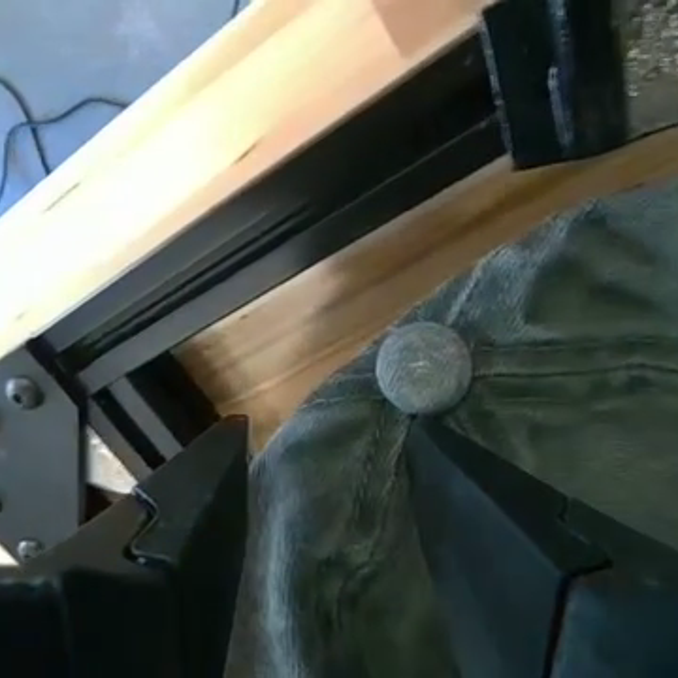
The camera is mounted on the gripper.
Relative to the camera, the cloth sits at a depth of 10 cm.
The small round button near (422,364) is at a depth of 10 cm.
